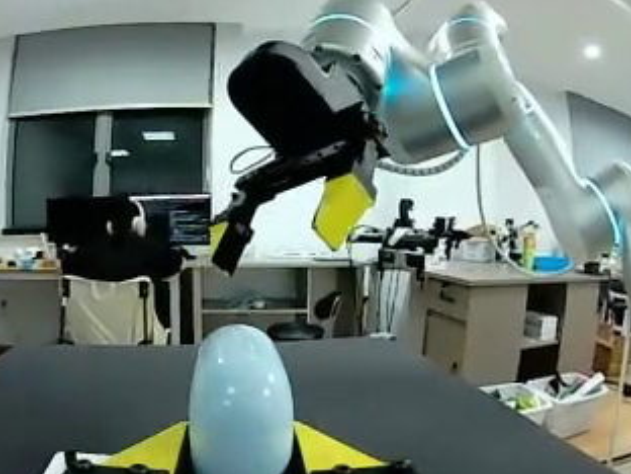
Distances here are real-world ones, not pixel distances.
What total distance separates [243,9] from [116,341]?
225.8cm

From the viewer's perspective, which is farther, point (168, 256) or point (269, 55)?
point (168, 256)

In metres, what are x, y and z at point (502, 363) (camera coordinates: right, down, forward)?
(0.902, 0.567, 1.813)

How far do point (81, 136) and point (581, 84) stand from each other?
171.41 inches

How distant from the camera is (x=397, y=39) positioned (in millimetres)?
430

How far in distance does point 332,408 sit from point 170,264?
5.526 ft

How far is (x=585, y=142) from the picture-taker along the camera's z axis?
3520mm

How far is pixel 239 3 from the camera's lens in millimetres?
2502

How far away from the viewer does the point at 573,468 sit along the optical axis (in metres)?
0.295

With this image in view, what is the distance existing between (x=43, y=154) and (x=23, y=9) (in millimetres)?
1120

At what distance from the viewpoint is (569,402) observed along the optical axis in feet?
4.857

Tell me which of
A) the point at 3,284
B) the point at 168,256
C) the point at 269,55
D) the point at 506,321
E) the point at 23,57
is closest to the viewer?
the point at 269,55

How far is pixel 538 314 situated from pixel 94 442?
7.053ft

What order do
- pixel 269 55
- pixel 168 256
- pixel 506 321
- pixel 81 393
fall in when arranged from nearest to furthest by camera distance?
pixel 269 55 → pixel 81 393 → pixel 506 321 → pixel 168 256

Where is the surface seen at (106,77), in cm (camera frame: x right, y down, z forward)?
(-146.6, -119.1, 267.6)

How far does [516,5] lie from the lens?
2261mm

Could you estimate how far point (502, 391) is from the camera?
5.572ft

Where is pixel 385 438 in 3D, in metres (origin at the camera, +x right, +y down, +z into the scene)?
(0.074, 0.193, 0.380)

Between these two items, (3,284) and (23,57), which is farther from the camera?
(23,57)

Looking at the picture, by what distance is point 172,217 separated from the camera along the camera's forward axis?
8.434ft

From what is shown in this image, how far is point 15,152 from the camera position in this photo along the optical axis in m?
2.575

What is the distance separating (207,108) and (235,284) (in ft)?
4.114

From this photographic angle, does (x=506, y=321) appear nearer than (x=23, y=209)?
Yes
